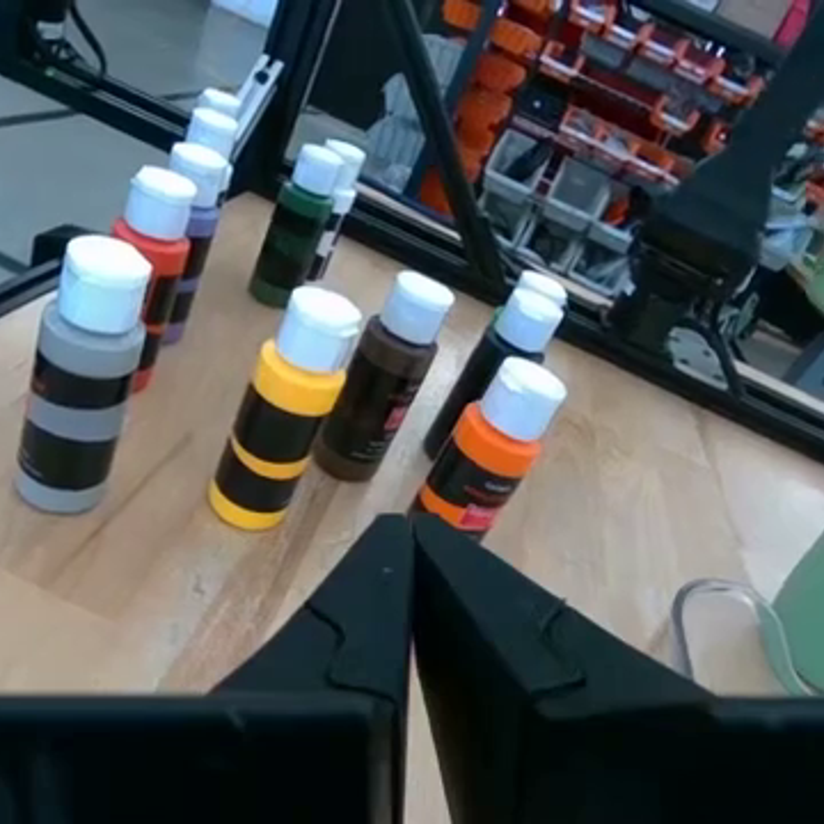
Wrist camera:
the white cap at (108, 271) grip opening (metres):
0.025
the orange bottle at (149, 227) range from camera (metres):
0.305
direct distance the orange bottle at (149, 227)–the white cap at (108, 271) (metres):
0.082
